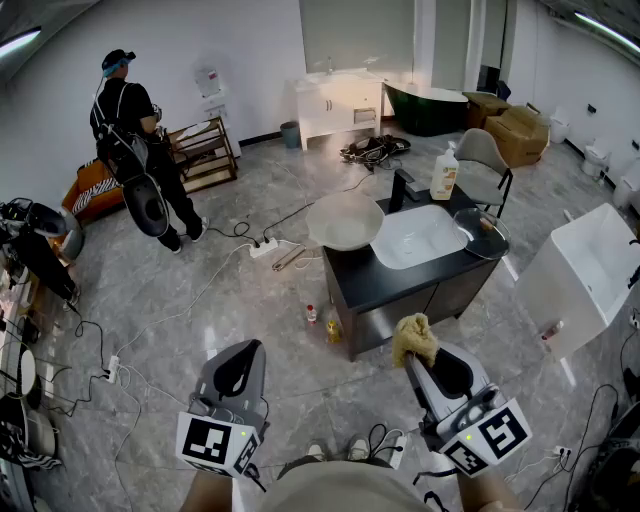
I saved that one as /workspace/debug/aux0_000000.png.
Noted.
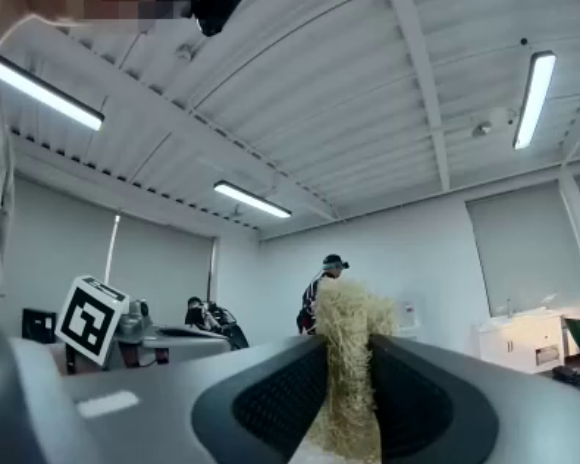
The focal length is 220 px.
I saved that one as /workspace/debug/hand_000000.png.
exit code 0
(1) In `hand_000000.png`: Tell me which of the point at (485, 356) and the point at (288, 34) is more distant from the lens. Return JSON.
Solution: {"estimate": "point at (485, 356)"}
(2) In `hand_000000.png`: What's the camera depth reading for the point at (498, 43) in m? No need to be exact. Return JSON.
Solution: {"estimate_m": 0.8}
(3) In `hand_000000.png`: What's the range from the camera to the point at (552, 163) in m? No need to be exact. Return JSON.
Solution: {"estimate_m": 1.6}
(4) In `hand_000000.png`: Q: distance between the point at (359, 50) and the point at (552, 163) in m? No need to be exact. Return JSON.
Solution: {"estimate_m": 3.1}
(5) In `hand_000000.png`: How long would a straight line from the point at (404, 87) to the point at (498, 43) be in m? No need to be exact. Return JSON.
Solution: {"estimate_m": 0.8}
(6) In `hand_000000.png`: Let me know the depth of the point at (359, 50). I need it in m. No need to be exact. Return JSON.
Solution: {"estimate_m": 1.2}
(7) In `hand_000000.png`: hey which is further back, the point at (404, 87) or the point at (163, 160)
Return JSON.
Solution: {"estimate": "point at (163, 160)"}
